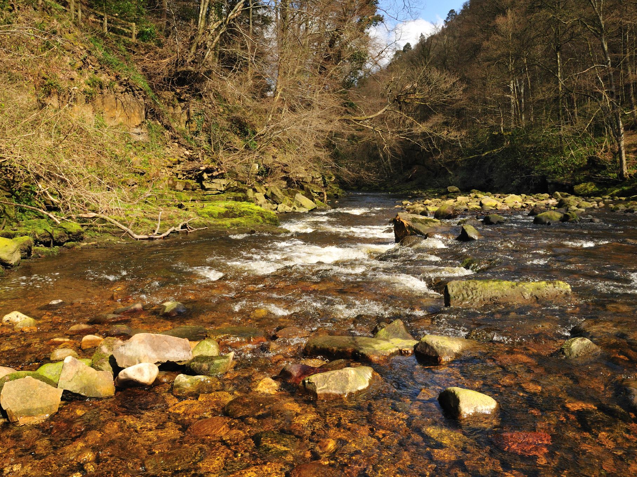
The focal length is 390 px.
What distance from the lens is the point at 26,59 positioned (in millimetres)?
10008

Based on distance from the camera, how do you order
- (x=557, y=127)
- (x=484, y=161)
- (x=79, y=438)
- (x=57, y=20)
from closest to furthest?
(x=79, y=438) < (x=57, y=20) < (x=557, y=127) < (x=484, y=161)

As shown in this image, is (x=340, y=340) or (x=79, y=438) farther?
(x=340, y=340)

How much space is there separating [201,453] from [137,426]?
0.59 metres

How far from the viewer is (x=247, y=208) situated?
45.0 ft

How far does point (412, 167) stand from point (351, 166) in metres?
15.6

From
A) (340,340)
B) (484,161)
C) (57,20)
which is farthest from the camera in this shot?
(484,161)

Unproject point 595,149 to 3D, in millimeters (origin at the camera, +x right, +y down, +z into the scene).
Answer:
(14135, -4525, 19782)

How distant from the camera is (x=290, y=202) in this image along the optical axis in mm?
18215

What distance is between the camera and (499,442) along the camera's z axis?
2506 millimetres

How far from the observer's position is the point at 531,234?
409 inches

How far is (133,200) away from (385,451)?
910 centimetres

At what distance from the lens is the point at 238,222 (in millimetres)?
12362

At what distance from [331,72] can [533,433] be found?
19209mm

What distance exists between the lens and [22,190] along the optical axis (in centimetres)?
869

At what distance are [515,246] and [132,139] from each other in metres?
12.8

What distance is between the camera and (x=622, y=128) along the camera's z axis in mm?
17415

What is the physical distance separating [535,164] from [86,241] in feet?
77.5

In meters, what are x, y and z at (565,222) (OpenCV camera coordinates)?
(7.68, -0.50, 12.06)

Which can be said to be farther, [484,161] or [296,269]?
[484,161]

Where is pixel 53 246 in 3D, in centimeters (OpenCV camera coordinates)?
(-572, 16, 860)

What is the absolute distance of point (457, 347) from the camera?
12.6 feet

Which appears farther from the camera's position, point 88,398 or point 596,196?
point 596,196
